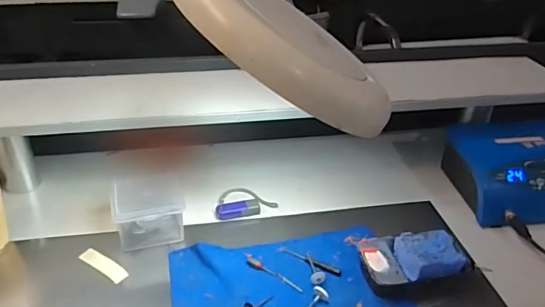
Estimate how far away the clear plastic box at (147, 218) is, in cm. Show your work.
Opposite edges: (146, 177), (146, 248)
True size ≈ 9.5 cm
Size in the image = 248 - 177 = 71 px
Focal length ≈ 490 px
Depth = focal length × true size / size in the image = 490 × 9.5 / 71 = 65.6 cm
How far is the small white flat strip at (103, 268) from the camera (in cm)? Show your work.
Opposite edges: (84, 251), (124, 279)
True size ≈ 6.0 cm
Size in the image = √((124 - 84)² + (279 - 251)²) = 49 px
Depth = focal length × true size / size in the image = 490 × 6.0 / 49 = 60.0 cm
